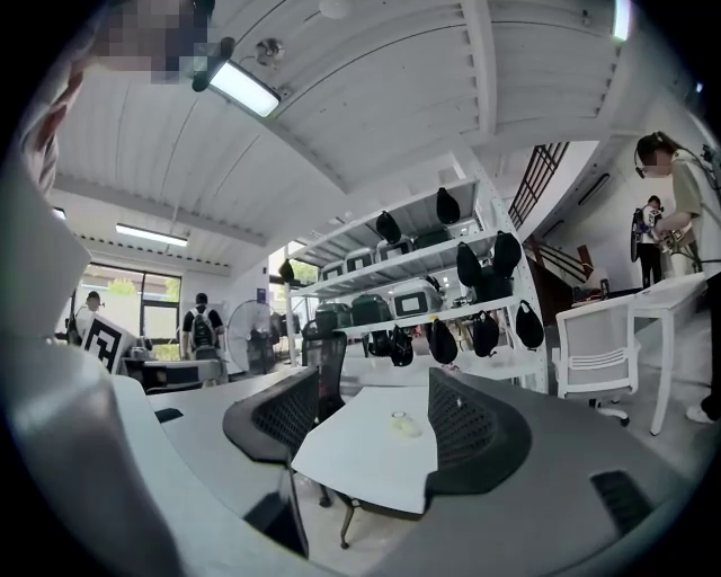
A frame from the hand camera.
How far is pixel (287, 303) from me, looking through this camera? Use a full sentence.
Pixel (287, 303) has a depth from the camera of 1.66 metres.
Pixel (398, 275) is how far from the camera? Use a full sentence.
In camera coordinates, pixel (398, 275) has a depth of 1.57 metres.
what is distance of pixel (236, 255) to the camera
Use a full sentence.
Pixel (236, 255) has a depth from the camera of 3.43 metres.
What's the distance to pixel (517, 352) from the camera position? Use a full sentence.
Pixel (517, 352) appears at a camera distance of 0.96 metres.
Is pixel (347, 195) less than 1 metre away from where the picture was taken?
no
